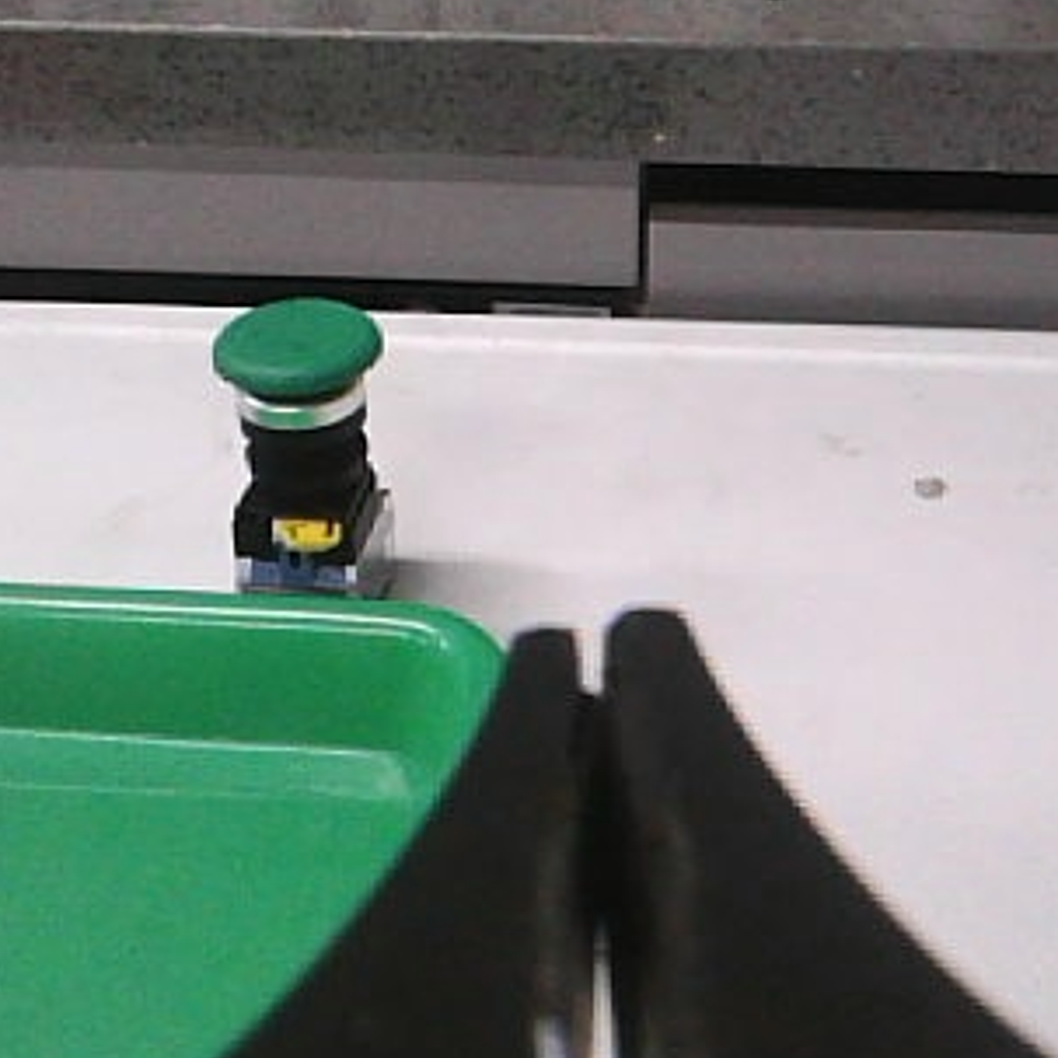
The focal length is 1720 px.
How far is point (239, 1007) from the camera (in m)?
0.32
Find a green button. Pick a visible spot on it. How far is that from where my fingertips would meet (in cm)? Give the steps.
Where the fingertips would meet: at (627, 752), depth ≈ 11.7 cm
Green button: at (302, 347), depth ≈ 38.6 cm
Forward = object depth - fingertip depth = 38.6 - 11.7 = 26.9 cm
Right of the fingertips ≈ -6.6 cm
Down from the fingertips ≈ -1.7 cm
Total distance = √(forward² + right² + down²) = √(26.9² + (-6.6)² + (-1.7)²) = 27.7 cm
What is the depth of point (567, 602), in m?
0.43
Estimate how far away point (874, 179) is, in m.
0.54
